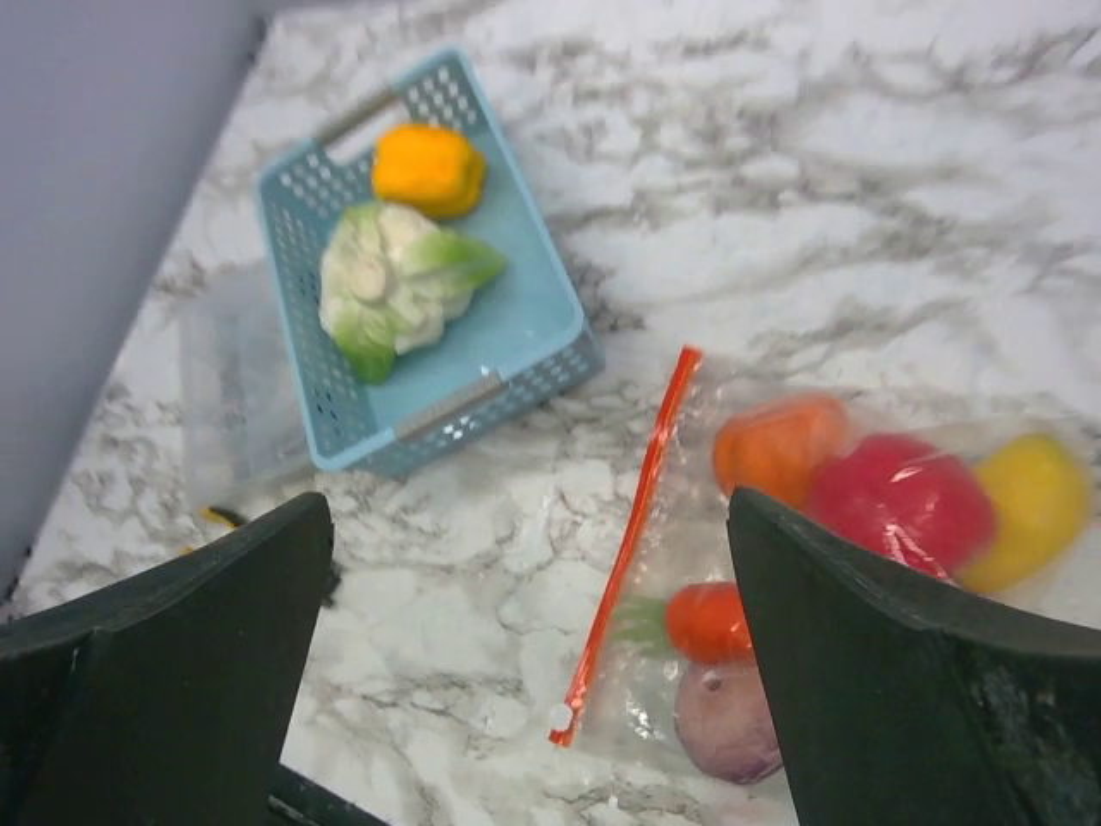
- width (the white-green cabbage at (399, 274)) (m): 0.111
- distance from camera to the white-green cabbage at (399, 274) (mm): 489
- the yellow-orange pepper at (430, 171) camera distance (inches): 20.8
